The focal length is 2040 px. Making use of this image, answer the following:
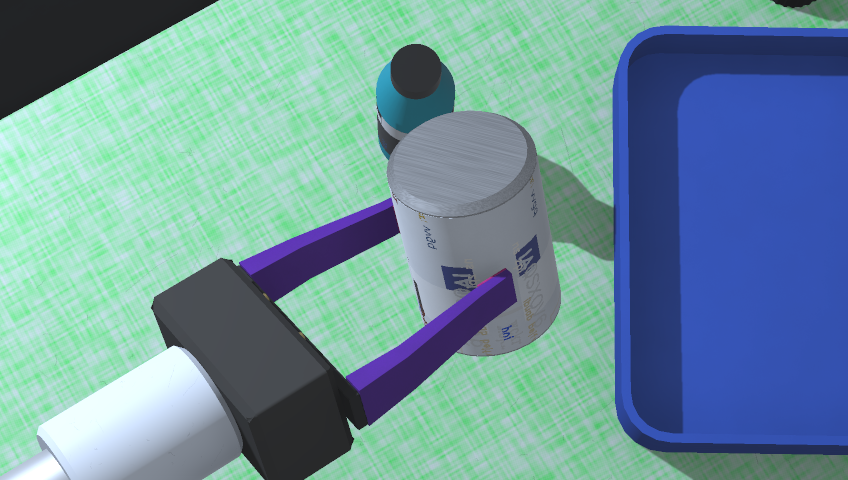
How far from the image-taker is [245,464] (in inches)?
49.91

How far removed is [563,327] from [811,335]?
0.156 metres

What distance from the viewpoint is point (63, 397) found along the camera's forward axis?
1277 millimetres

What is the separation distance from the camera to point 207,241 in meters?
1.303

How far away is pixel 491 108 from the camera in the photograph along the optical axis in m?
1.327

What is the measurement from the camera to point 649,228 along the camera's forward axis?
1.304 metres

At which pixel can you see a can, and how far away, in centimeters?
(476, 222), 97.3 centimeters

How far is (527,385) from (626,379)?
0.070 meters

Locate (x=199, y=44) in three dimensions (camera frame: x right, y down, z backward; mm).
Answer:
(-147, -128, -1336)

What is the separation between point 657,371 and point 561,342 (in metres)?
0.063

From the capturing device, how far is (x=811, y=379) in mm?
1281

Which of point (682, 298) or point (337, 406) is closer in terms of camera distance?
point (337, 406)

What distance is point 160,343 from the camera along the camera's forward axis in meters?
1.286

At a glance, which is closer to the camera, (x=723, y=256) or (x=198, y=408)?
(x=198, y=408)

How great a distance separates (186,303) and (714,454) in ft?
1.385

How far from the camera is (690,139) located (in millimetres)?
1320

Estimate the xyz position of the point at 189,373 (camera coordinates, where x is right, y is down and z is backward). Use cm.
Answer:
(-11.0, 6.2, -95.6)
